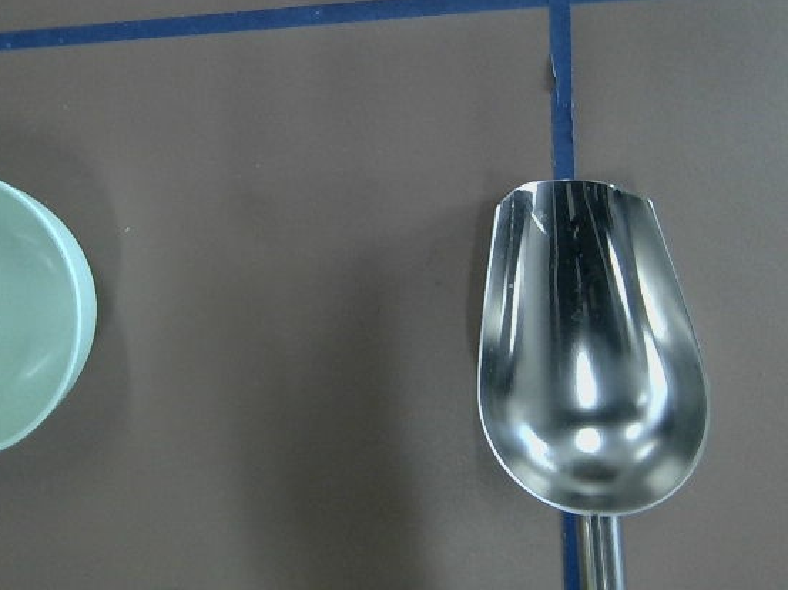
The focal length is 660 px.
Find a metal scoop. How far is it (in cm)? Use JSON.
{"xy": [589, 349], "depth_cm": 30.0}
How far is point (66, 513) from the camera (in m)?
0.360
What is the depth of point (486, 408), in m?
0.301
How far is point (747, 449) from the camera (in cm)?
31.3
